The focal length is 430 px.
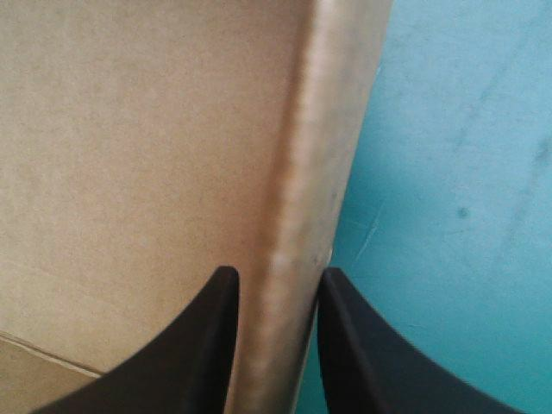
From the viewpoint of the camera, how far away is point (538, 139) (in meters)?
0.162

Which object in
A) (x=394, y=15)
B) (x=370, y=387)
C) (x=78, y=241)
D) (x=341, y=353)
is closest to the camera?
(x=370, y=387)

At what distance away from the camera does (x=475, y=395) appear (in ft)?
0.213

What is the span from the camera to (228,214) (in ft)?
0.599

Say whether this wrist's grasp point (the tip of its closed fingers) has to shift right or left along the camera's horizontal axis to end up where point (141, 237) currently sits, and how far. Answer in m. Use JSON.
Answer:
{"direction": "left", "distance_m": 0.061}

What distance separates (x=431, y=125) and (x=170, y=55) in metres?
0.109

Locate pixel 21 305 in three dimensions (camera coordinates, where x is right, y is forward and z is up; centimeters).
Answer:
(-12.4, 21.0, -5.8)

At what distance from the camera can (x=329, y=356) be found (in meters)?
0.103

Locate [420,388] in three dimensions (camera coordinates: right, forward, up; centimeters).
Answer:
(2.2, 6.6, -3.1)

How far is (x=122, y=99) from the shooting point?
18.3cm

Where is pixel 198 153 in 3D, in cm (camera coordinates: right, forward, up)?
(-3.2, 18.1, 1.4)

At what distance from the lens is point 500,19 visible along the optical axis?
156 mm

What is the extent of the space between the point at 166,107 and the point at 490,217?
139 millimetres

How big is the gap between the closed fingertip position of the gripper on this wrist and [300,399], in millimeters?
100

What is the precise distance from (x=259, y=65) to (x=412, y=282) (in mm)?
110

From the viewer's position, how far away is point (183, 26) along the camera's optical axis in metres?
0.173

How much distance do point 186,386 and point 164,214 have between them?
0.424 feet

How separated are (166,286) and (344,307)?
118 mm

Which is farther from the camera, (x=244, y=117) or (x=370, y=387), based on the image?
(x=244, y=117)

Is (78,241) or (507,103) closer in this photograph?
(507,103)

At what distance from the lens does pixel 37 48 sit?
185 mm

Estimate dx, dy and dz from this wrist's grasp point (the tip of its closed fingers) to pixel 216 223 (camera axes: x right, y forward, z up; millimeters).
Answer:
(-26, 61, 16)

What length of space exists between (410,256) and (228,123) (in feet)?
0.307

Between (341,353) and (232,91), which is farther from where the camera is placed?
(232,91)

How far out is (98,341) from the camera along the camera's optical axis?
20.4 centimetres

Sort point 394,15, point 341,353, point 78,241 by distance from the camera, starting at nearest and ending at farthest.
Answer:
point 341,353 → point 394,15 → point 78,241

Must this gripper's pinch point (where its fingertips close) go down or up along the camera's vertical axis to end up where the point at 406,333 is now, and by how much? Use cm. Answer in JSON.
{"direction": "down", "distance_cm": 3.1}
